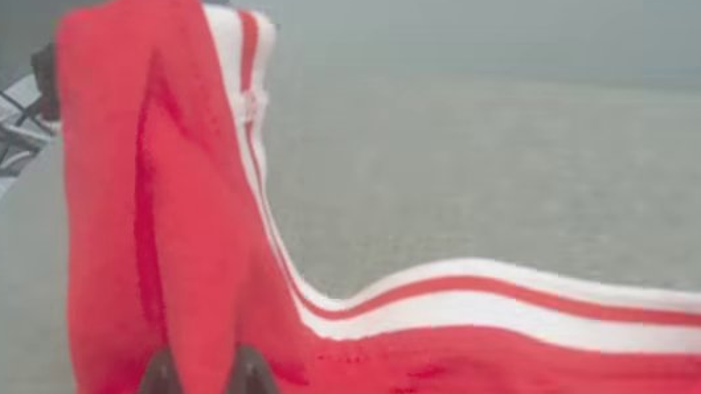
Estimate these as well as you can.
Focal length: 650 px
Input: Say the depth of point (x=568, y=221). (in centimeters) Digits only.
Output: 23.9
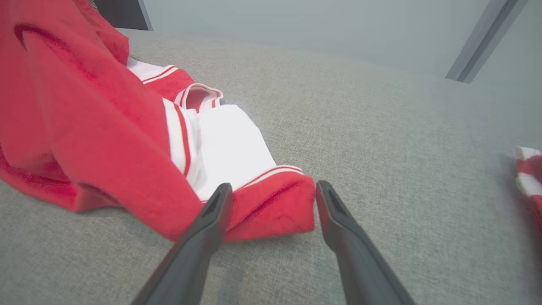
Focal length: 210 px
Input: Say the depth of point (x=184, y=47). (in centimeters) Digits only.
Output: 33.1
